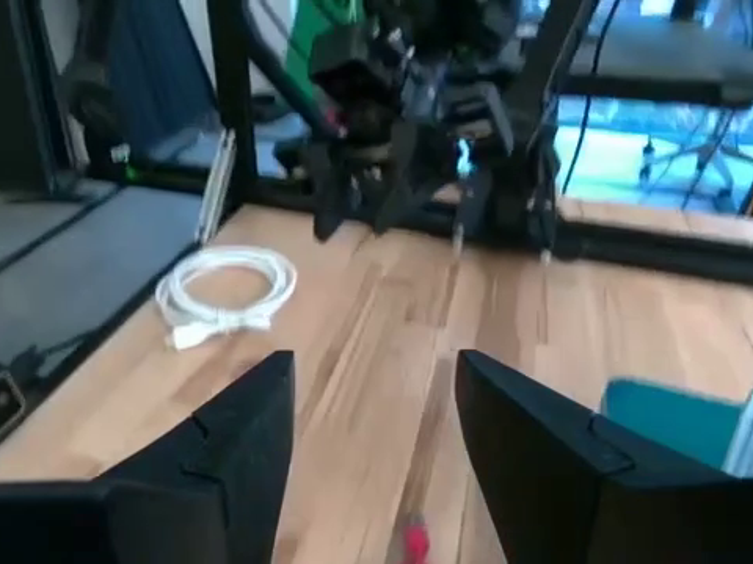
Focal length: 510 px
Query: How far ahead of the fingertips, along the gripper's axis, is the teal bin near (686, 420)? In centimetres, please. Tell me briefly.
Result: About 21.6 cm.
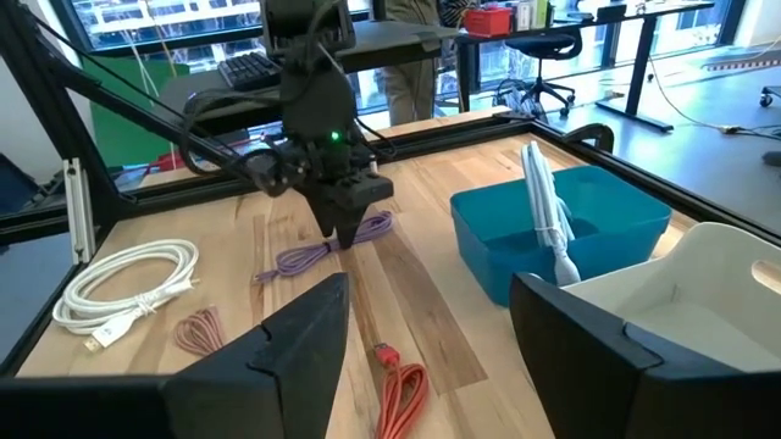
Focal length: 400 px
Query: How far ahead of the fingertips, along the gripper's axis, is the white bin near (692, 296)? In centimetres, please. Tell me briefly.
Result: About 20.4 cm.
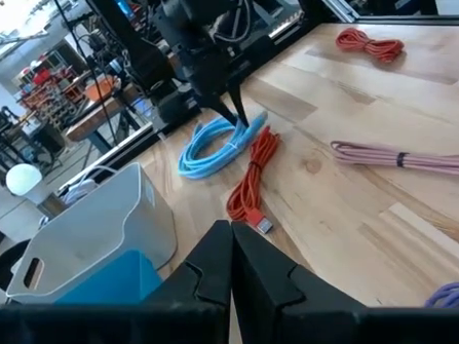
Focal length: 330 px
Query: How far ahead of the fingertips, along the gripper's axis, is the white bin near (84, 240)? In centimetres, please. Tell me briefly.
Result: About 33.8 cm.
